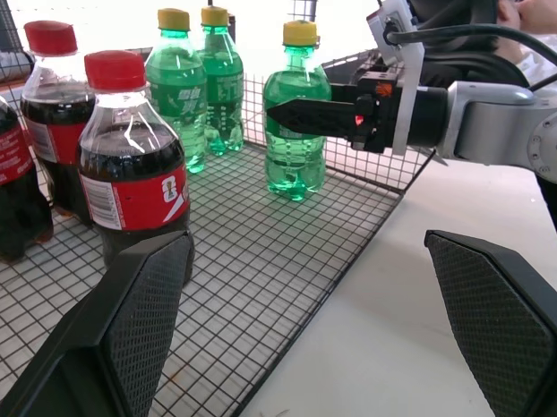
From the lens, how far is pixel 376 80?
0.837 feet

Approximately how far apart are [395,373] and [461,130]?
0.171m

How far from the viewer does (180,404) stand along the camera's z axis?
0.625 ft

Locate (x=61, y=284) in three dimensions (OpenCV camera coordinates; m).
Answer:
(-0.160, 0.056, 0.256)

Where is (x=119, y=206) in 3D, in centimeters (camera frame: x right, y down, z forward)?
(-9.3, -0.1, 20.6)

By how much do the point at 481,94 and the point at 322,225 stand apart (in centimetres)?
16.5

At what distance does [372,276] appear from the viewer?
0.919 ft

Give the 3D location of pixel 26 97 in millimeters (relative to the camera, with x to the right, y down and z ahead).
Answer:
(-179, -79, 246)

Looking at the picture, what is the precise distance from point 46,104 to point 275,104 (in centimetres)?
17.3

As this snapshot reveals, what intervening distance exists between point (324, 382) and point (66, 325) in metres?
0.178

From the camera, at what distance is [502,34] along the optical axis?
0.222 metres

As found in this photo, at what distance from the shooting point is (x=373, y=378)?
0.688ft

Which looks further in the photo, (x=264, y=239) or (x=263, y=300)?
(x=264, y=239)

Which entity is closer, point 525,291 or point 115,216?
point 525,291

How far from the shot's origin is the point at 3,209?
0.242 m

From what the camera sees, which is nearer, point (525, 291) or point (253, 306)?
point (525, 291)

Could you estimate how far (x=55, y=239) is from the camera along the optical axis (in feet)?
0.964

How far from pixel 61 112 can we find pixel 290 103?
0.171m

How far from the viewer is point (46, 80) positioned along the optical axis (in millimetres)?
245

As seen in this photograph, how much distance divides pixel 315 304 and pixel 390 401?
0.256ft

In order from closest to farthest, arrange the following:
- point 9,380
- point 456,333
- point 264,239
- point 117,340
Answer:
point 117,340, point 456,333, point 9,380, point 264,239

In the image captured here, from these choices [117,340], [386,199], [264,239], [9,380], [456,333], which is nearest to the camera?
[117,340]

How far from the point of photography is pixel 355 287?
270mm
